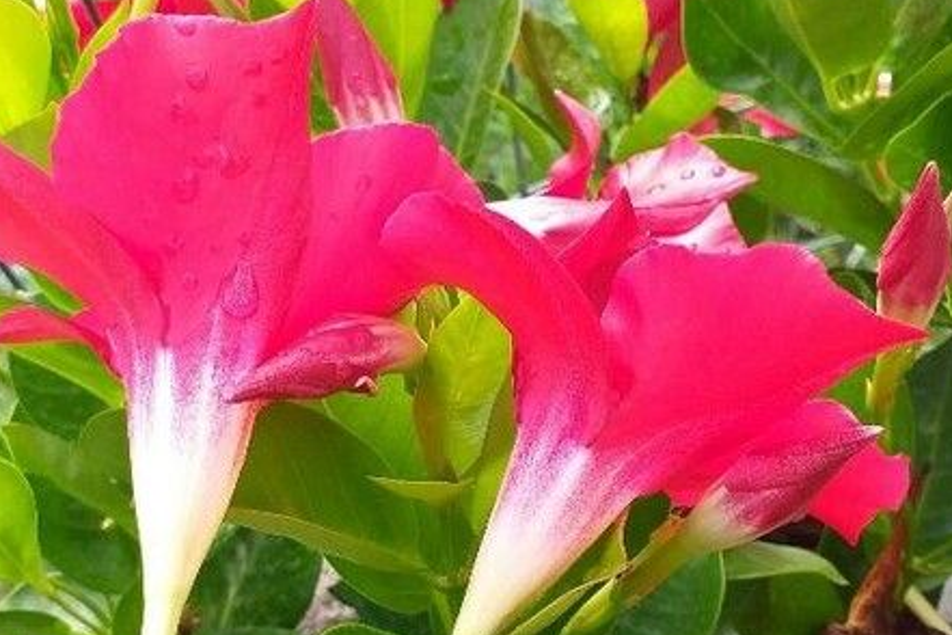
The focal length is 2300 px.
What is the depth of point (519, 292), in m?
0.229
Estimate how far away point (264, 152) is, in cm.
22.9
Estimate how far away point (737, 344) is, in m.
0.226
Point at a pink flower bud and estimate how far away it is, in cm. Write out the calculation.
Location: (333, 361)
Opposite edges: (232, 392), (415, 335)
Span in pixels = sqrt((415 - 232)**2 + (392 - 335)**2) = 192 px
Actual span ~ 2.0 cm
Distance = focal length * actual span / span in pixels = 2300 * 2.0 / 192 = 24.0 cm
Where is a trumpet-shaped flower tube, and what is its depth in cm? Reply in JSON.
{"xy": [188, 271], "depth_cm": 23.8}
